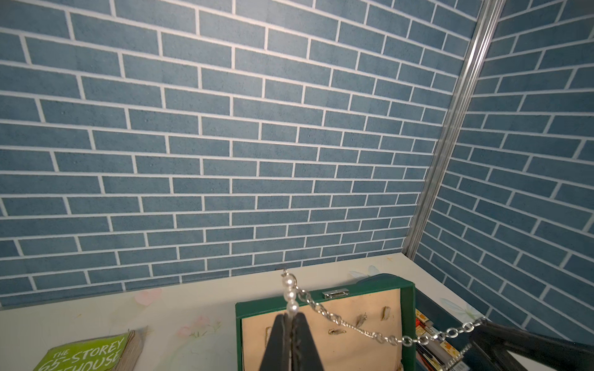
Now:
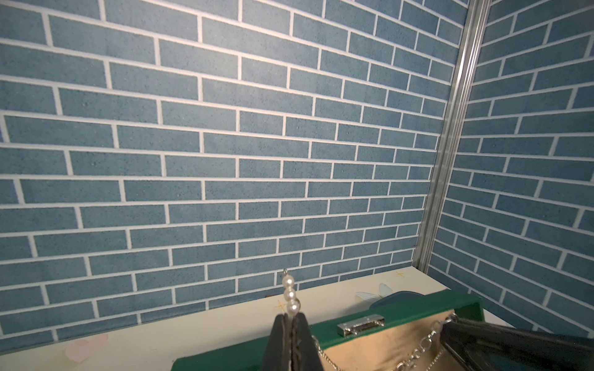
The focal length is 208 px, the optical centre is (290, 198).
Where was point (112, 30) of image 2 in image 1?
[166, 63]
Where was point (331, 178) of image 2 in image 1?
[335, 177]
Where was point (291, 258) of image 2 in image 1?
[297, 241]
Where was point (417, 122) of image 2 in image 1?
[417, 129]
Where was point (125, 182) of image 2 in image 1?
[173, 179]
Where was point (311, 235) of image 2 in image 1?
[315, 223]
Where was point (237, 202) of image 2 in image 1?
[256, 196]
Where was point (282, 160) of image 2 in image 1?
[294, 163]
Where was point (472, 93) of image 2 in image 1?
[471, 104]
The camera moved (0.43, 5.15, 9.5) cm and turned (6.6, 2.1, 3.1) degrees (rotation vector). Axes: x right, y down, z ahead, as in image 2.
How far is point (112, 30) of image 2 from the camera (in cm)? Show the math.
Same point in image 1: (166, 63)
Lens distortion: small, but non-square pixels can throw off triangulation
Depth by eye ≈ 29.6 cm
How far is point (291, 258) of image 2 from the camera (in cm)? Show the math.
Same point in image 1: (297, 241)
Lens distortion: small
Without the rotation = (297, 241) rotated by (-6.6, -2.1, -3.1) degrees = (293, 266)
Parallax in y = 266 - 258 = 8 px, too small to triangulate
Depth by eye ≈ 50.8 cm
